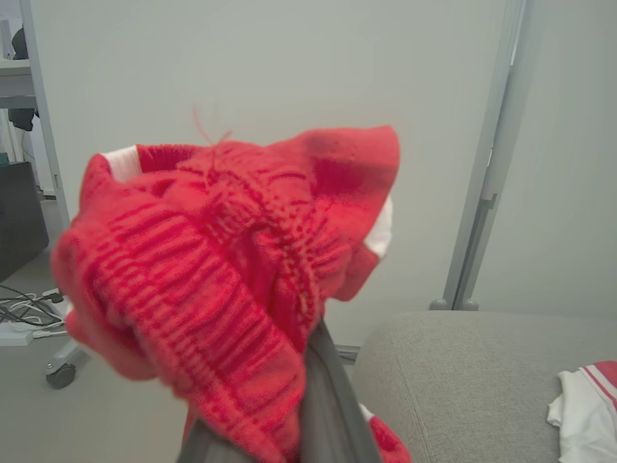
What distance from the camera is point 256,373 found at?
6.1cm

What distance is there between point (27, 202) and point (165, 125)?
3.957ft

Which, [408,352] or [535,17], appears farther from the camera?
[535,17]

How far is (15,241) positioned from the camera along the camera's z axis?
1218mm

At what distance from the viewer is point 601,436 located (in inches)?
10.17

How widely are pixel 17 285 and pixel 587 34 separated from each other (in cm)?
180.2

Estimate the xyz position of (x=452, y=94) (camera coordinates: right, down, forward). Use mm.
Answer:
(276, -264, 635)

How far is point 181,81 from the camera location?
615mm

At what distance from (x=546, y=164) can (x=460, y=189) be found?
17.1 centimetres

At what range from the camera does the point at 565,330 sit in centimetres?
45.5

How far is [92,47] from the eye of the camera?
58.9cm

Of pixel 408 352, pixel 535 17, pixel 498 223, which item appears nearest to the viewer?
pixel 408 352

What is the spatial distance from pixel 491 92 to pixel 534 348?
1.566 ft

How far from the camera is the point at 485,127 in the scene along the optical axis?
662mm

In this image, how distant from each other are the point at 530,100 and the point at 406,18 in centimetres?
28.9

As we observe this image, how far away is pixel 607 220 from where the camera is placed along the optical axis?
28.06 inches

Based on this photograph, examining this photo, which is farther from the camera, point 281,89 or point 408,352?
point 281,89

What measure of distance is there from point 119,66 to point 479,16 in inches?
27.41

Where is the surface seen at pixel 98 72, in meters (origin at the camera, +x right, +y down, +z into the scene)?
(-0.437, -0.333, 0.605)

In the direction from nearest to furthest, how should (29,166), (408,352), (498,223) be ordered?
(408,352), (498,223), (29,166)

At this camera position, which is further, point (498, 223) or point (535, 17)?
point (498, 223)

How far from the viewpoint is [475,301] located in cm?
78.1

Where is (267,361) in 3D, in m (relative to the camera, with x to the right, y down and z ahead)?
(-0.008, 0.026, 0.062)
